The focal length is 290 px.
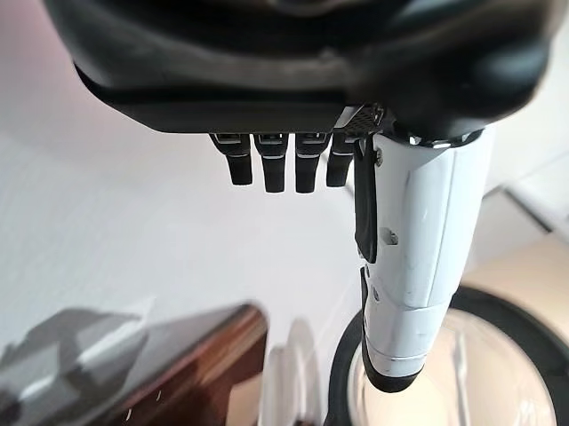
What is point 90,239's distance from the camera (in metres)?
0.623

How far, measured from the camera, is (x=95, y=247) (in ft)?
2.049

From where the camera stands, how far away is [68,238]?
599 mm

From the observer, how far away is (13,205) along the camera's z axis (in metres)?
0.558
